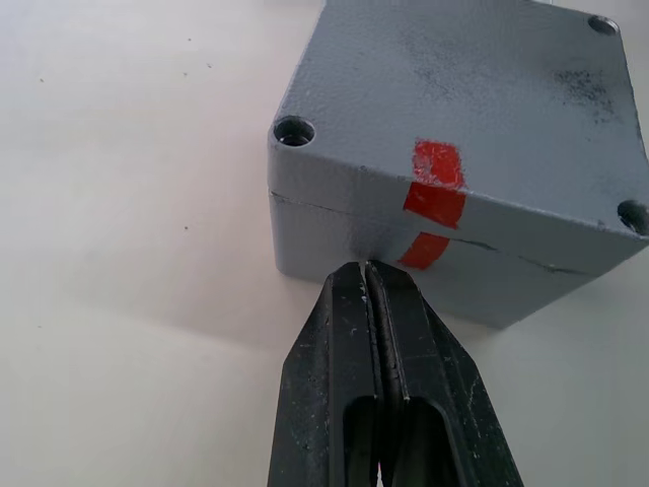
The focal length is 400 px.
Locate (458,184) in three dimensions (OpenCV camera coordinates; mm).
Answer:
(24, -10, 71)

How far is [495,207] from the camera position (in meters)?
0.07

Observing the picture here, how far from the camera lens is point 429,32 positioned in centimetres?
9.5

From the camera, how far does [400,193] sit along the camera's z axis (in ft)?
0.24

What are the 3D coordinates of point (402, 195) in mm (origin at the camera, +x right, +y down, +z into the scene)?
(14, -9, 75)

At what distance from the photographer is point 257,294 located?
113 mm

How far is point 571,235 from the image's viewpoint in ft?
0.24

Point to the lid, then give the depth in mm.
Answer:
(478, 112), 82 mm

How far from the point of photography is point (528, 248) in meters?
0.08

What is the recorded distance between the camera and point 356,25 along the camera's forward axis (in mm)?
94

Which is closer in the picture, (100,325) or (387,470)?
(387,470)

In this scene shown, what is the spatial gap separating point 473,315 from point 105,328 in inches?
3.91

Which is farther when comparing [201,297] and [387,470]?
[201,297]

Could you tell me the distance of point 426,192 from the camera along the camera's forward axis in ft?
0.24

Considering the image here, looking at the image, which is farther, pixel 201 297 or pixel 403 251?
pixel 201 297

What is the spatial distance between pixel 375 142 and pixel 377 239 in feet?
0.07

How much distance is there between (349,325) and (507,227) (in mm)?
35

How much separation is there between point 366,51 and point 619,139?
5.7 centimetres
